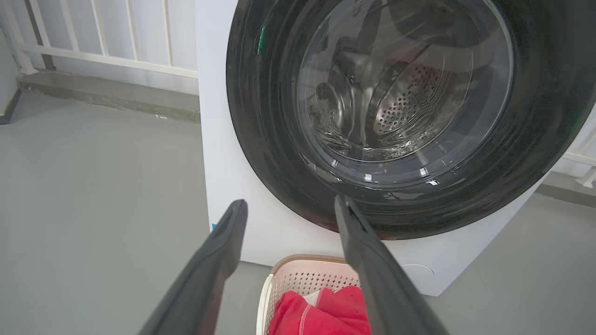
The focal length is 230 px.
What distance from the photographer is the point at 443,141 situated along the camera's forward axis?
37.4 cm

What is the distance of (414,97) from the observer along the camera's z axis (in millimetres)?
349

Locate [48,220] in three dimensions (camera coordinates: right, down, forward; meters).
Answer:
(-0.623, 0.147, 0.539)

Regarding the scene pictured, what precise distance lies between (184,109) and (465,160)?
3.657 feet

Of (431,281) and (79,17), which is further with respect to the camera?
(79,17)

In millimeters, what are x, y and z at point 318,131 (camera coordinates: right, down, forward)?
(35, -50, 381)

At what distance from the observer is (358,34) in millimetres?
305

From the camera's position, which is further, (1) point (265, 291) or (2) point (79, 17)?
(2) point (79, 17)

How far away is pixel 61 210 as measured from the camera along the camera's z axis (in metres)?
0.574

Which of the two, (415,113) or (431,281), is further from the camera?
(431,281)

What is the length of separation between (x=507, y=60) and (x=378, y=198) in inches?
10.13

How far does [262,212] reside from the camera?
1.471 ft

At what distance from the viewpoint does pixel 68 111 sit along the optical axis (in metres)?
1.049

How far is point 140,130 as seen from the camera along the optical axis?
1011mm

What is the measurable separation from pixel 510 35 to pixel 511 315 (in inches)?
25.96

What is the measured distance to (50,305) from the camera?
15.50 inches

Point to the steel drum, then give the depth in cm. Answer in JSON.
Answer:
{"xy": [405, 102], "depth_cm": 35.6}

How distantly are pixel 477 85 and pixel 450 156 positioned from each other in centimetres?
11.3
